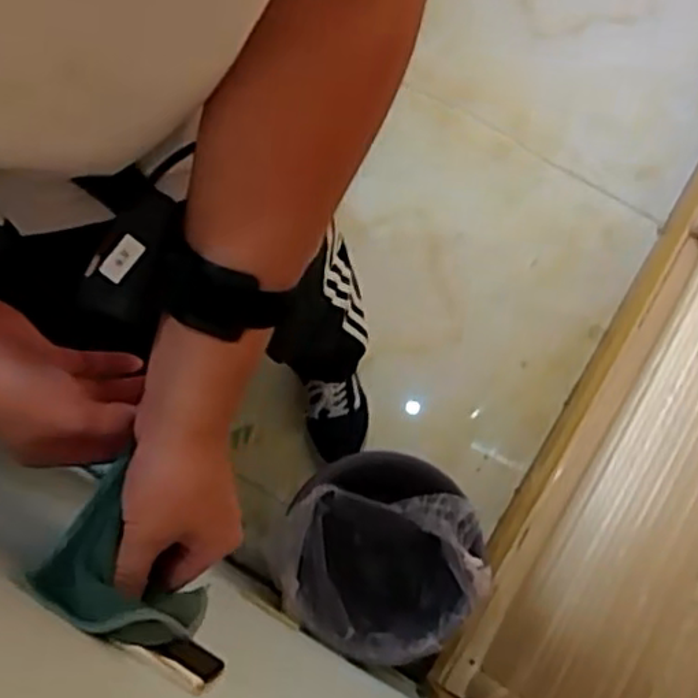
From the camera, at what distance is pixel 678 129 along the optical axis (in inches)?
61.43

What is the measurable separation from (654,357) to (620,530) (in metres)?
0.360

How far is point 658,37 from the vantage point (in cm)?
160.9

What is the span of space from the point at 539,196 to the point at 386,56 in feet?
3.661

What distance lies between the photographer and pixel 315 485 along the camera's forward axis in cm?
107.9

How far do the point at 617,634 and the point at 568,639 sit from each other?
0.443 ft

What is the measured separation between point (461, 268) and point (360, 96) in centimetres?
109.4

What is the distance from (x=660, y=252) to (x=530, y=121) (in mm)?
504

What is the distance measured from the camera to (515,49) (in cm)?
175.4

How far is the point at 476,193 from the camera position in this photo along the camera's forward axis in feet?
4.966

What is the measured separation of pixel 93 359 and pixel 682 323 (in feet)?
3.143

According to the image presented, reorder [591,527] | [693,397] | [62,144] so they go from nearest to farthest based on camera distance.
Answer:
[62,144] → [693,397] → [591,527]

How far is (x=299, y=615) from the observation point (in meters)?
1.021

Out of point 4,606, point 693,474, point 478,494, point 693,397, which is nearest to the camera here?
point 4,606

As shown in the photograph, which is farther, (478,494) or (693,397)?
(478,494)

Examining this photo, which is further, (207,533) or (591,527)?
(591,527)

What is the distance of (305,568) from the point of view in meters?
1.051

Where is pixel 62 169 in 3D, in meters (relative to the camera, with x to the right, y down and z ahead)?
(-0.150, -0.094, 0.424)

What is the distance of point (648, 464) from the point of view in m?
1.014

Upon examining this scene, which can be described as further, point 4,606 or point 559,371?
point 559,371

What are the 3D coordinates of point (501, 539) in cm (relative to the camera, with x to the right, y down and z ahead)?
(24.5, 30.7, 130.0)

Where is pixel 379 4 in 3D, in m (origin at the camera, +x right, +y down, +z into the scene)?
(0.015, -0.164, 0.388)

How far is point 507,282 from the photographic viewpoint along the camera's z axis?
1450mm
